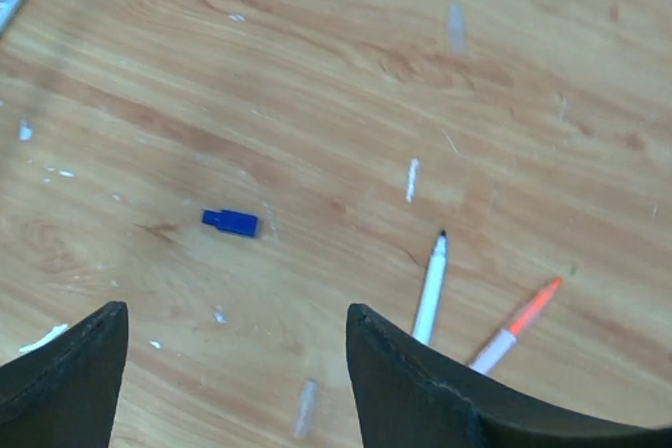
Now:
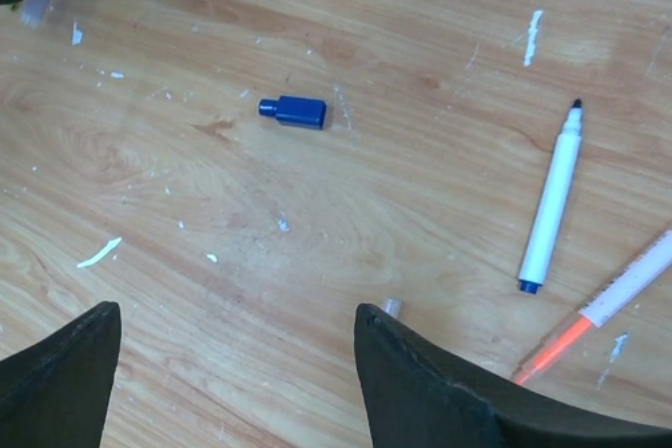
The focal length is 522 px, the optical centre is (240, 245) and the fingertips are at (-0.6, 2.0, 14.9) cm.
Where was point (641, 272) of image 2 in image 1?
[486, 359]
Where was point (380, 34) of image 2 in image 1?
[300, 163]
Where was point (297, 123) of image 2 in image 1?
[234, 233]
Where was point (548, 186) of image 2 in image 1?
[425, 294]
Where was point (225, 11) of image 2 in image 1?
[170, 129]
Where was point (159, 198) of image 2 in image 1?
[106, 289]
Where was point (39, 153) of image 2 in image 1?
out of view
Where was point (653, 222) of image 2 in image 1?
[492, 322]
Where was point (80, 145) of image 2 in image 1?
[26, 235]
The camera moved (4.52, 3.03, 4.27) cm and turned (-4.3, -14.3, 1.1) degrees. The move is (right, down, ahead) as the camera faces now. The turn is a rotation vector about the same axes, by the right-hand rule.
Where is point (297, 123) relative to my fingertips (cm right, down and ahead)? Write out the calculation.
In image 1: (234, 233)
Lens distortion: small
Without the rotation = (234, 233) rotated by (4.3, 14.3, -1.1) degrees = (366, 191)
Disparity in x = 366 - 297 = 69 px
Pixels from centre = 366 - 240 = 126 px
Depth = (focal length * move right - pixels from centre * move ahead) / disparity = (522 * 4.52 - 126 * 4.27) / 69 = (2359.44 - 538.02) / 69 = 1821.42 / 69 = 26.4 cm
Right of the camera = (x - centre x) * depth / focal length = (297 - 240) * 26.4 / 522 = 2.9 cm
Down from the camera = (y - centre y) * depth / focal length = (123 - 245) * 26.4 / 522 = -6.2 cm
From the fingertips = (right, down, depth) - fingertips = (2.9, -6.2, 26.4) - (-0.6, 2.0, 14.9) = (3.5, -8.2, 11.5) cm
Is that point where the fingertips would close? no
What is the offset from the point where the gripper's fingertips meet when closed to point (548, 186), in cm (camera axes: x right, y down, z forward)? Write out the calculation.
In image 1: (425, 294)
Lens distortion: small
Without the rotation = (425, 294) rotated by (4.3, 14.3, -1.1) degrees = (589, 253)
Disparity in y = 253 - 186 = 67 px
Pixels from centre = 253 - 245 = 8 px
Depth = (focal length * move down - pixels from centre * move ahead) / disparity = (522 * 3.03 - 8 * 4.27) / 67 = (1581.66 - 34.16) / 67 = 1547.5 / 67 = 23.1 cm
Right of the camera: about 13.8 cm
Down from the camera: about -2.6 cm
From the fingertips = (right, down, depth) - fingertips = (13.8, -2.6, 23.1) - (-0.6, 2.0, 14.9) = (14.4, -4.6, 8.2) cm
Is that point where the fingertips would close? no
